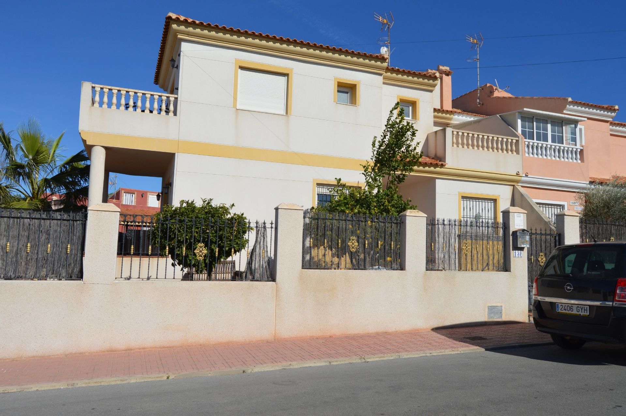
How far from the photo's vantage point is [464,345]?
8844 mm

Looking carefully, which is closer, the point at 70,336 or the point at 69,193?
the point at 70,336

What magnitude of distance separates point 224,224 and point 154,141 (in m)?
5.24

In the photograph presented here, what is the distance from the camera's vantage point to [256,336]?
29.6ft

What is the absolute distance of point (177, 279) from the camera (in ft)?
28.8

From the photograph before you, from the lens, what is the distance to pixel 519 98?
21141 millimetres

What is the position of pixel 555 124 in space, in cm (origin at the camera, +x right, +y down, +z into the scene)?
(870, -301, 1805)

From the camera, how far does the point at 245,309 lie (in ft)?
29.5

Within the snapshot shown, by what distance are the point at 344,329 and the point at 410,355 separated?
1843 mm

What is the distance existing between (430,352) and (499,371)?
4.94 feet

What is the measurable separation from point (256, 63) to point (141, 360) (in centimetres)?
937

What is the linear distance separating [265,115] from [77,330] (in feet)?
26.9

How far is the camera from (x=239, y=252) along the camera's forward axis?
9461 mm

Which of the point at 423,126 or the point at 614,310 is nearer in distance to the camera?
the point at 614,310

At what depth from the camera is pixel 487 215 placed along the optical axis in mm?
16766

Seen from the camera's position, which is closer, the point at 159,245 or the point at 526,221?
the point at 159,245

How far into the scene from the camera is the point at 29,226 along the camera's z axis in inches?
314

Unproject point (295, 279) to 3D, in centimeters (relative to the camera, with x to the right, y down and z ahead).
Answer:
(-32, 133, 936)

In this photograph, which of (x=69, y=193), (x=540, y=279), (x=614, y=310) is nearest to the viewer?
(x=614, y=310)

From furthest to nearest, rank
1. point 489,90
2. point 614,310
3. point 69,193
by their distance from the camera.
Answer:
1. point 489,90
2. point 69,193
3. point 614,310

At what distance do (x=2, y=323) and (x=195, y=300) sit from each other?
2.88 m

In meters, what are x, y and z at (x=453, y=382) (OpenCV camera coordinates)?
(1.76, 2.19, 6.28)

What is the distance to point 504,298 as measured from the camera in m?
11.2
